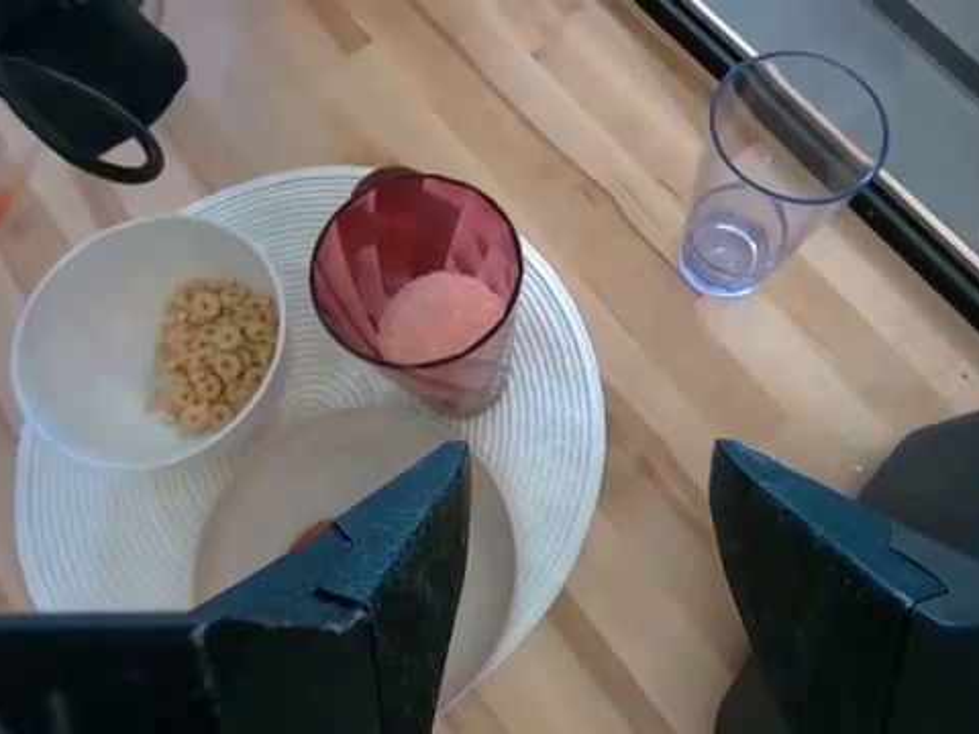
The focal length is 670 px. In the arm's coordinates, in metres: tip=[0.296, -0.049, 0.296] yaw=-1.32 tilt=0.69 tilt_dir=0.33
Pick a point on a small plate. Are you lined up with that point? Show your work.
Small plate: at (339, 455)
Where the gripper would land, going straight down: (594, 565)
Gap right in the picture ≈ -0.156 m
Gap up in the picture ≈ 0.065 m
Picture right, in the arm's axes = (cos(yaw), sin(yaw)) = (cos(-1.32), sin(-1.32)) = (0.248, -0.969)
Picture up, in the arm's axes = (-sin(yaw), cos(yaw)) = (0.969, 0.248)
Move = gap right × picture right + gap up × picture up = -0.156 × (0.248, -0.969) + 0.065 × (0.969, 0.248) = (0.024, 0.167) m
Target = tip + move = (0.296, -0.049) + (0.024, 0.167) = (0.320, 0.118) m
Length of the move = √(0.024² + 0.167²) = 0.169 m
Lined up (within 0.02 m)? 0.169 ≥ 0.02, so no
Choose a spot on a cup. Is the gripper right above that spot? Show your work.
Cup: at (417, 257)
Where the gripper would land, going straight down: (594, 565)
Gap right in the picture ≈ -0.089 m
Gap up in the picture ≈ 0.148 m
Picture right, in the arm's axes = (cos(yaw), sin(yaw)) = (cos(-1.32), sin(-1.32)) = (0.248, -0.969)
Picture up, in the arm's axes = (-sin(yaw), cos(yaw)) = (0.969, 0.248)
Move = gap right × picture right + gap up × picture up = -0.089 × (0.248, -0.969) + 0.148 × (0.969, 0.248) = (0.121, 0.123) m
Target = tip + move = (0.296, -0.049) + (0.121, 0.123) = (0.417, 0.074) m
Length of the move = √(0.121² + 0.123²) = 0.173 m
Lined up (within 0.02 m)? 0.173 ≥ 0.02, so no
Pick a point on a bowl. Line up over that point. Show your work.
Bowl: at (90, 317)
Where the gripper would land, going straight down: (594, 565)
Gap right in the picture ≈ -0.298 m
Gap up in the picture ≈ 0.138 m
Picture right, in the arm's axes = (cos(yaw), sin(yaw)) = (cos(-1.32), sin(-1.32)) = (0.248, -0.969)
Picture up, in the arm's axes = (-sin(yaw), cos(yaw)) = (0.969, 0.248)
Move = gap right × picture right + gap up × picture up = -0.298 × (0.248, -0.969) + 0.138 × (0.969, 0.248) = (0.060, 0.323) m
Target = tip + move = (0.296, -0.049) + (0.060, 0.323) = (0.356, 0.274) m
Length of the move = √(0.060² + 0.323²) = 0.329 m
Lined up already (within 0.02 m)? 0.329 ≥ 0.02, so no
